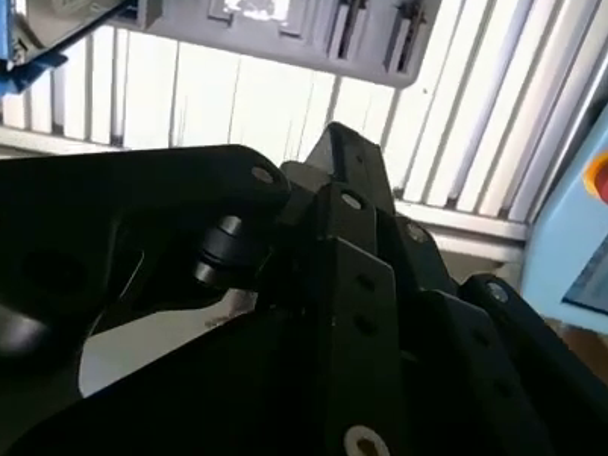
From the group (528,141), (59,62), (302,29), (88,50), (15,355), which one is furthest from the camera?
(528,141)

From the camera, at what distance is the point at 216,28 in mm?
350

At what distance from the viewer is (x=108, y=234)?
8.3 centimetres

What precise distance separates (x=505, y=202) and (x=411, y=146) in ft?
0.277

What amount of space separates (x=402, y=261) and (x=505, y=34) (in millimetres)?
291

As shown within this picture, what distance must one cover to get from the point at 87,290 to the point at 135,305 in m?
0.025

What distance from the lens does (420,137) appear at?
0.397 metres

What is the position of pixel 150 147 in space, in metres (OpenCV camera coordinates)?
(-0.105, -0.055, 0.412)

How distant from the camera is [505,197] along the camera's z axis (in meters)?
0.424

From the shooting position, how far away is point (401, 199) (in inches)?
16.79

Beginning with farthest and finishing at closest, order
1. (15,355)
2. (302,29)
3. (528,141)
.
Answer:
(528,141)
(302,29)
(15,355)

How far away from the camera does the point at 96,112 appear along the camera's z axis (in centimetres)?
39.6

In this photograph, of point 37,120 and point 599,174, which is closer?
point 599,174

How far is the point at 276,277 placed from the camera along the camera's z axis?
110mm

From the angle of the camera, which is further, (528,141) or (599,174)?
(528,141)

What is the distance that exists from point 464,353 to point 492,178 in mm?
349

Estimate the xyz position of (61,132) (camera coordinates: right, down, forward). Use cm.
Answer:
(-16.5, -6.5, 40.9)

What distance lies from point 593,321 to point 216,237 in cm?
41.5

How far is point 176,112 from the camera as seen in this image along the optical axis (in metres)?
0.394

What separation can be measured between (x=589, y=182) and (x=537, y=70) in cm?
7.9

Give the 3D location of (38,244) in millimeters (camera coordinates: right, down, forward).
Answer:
(-33, 2, 76)

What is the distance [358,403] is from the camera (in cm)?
6.9

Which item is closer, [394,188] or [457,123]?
[457,123]
